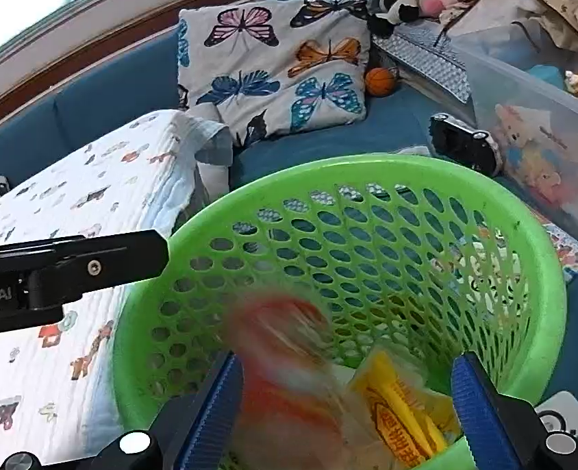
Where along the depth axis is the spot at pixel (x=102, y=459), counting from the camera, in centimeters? Its depth is about 6.9cm.
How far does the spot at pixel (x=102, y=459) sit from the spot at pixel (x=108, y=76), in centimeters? Close to 142.4cm.
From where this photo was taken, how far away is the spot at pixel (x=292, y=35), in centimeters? Around 114.4cm.
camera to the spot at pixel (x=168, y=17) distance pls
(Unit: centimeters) Approximately 143.5cm.
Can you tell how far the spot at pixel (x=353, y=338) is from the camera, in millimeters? Estimated at 419mm.
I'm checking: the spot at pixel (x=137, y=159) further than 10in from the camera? yep
